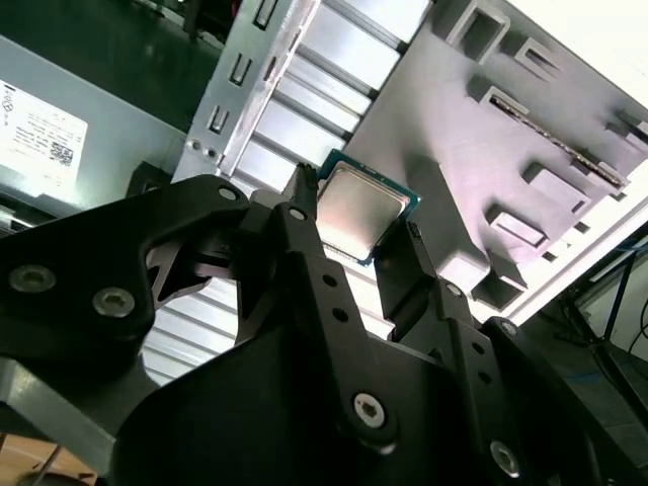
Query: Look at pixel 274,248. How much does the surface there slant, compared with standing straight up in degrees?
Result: 20
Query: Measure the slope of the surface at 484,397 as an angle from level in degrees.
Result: 86
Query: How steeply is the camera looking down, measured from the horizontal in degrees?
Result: 56
